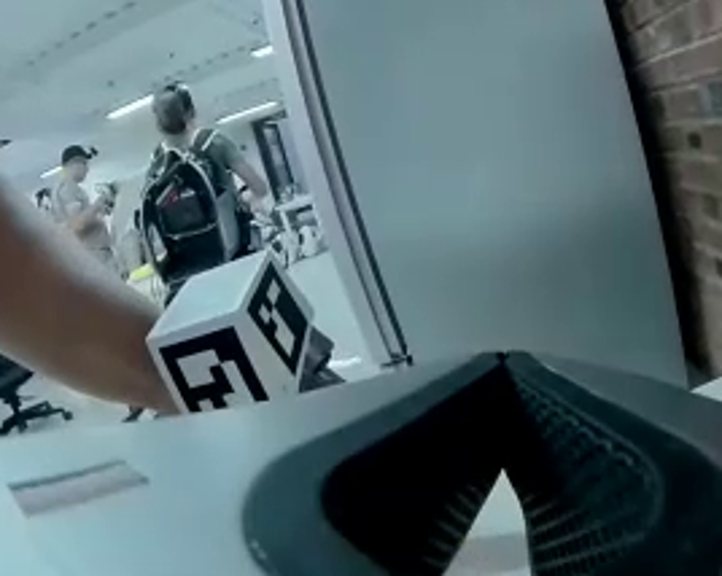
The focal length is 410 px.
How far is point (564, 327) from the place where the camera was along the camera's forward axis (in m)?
0.654

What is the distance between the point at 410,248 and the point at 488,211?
137 millimetres

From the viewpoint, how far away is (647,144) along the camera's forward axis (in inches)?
23.98

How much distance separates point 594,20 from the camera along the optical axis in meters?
0.466

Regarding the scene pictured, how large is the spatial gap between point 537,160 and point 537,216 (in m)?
0.092

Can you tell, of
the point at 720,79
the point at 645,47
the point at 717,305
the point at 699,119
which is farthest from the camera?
the point at 717,305

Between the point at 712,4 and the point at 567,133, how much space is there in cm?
29.2

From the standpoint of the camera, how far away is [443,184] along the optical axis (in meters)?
0.605

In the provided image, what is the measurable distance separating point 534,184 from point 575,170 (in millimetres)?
71

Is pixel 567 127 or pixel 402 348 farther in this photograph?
pixel 402 348

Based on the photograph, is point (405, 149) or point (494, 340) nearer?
point (405, 149)

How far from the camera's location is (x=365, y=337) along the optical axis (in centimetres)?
71.0

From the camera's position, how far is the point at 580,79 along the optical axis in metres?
0.505

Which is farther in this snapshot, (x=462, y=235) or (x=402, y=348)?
(x=402, y=348)

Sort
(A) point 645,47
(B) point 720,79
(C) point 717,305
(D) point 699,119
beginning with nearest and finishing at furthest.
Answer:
(B) point 720,79, (D) point 699,119, (A) point 645,47, (C) point 717,305

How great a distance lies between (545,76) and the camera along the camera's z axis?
1.691ft

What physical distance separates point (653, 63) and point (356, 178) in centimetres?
53.6

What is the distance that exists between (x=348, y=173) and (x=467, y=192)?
0.186 meters

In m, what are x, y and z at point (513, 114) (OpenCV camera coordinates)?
(0.220, -0.258, 0.547)

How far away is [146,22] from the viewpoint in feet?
10.312

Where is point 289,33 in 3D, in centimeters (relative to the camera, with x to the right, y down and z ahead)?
(-13.3, -37.5, 57.1)

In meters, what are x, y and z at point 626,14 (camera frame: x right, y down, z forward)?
(0.441, -0.466, 0.493)

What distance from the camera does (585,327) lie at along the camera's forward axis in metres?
0.648
